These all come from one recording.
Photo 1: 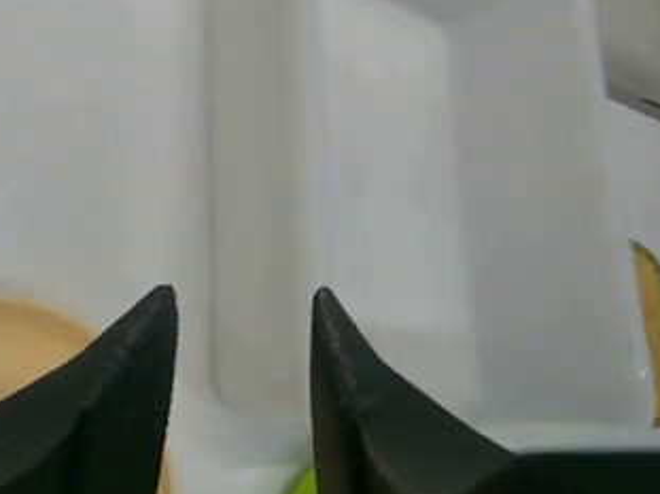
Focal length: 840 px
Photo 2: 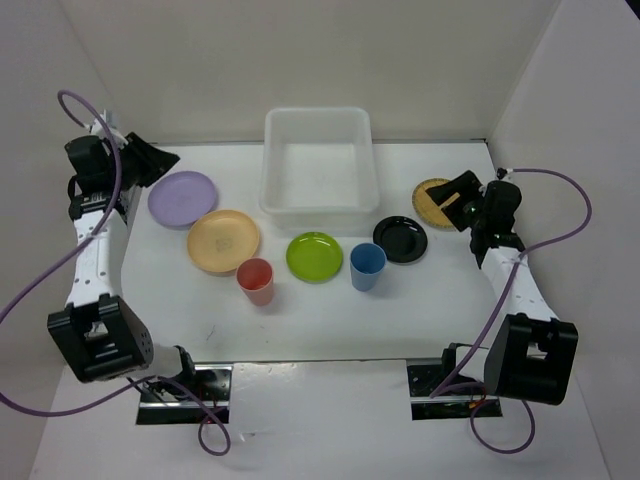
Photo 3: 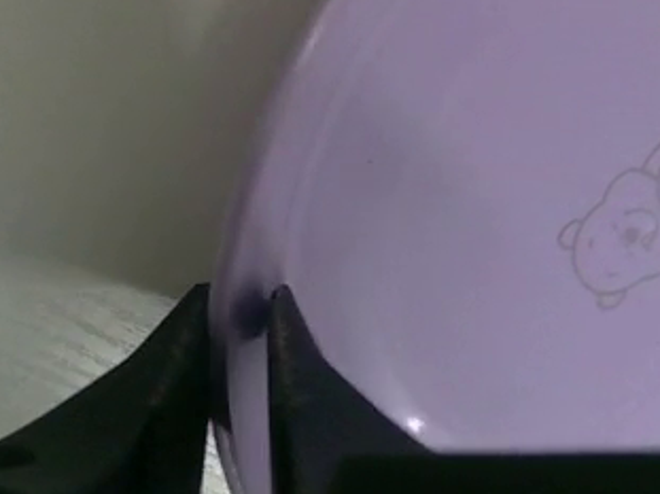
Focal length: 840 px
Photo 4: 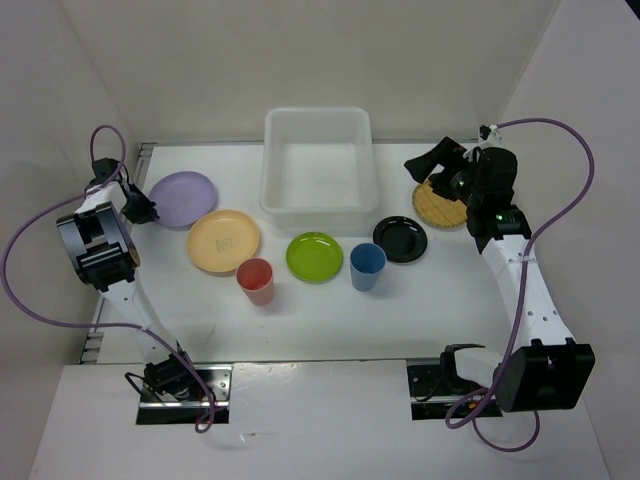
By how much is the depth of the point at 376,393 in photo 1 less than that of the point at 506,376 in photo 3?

90 millimeters

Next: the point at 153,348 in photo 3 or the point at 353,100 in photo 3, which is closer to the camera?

the point at 153,348 in photo 3

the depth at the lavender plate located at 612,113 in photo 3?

164 millimeters

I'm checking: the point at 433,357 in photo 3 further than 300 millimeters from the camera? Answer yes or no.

no

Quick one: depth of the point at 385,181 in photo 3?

153 millimeters

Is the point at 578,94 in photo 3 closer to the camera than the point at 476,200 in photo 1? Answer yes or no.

yes

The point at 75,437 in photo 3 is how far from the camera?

80 millimeters

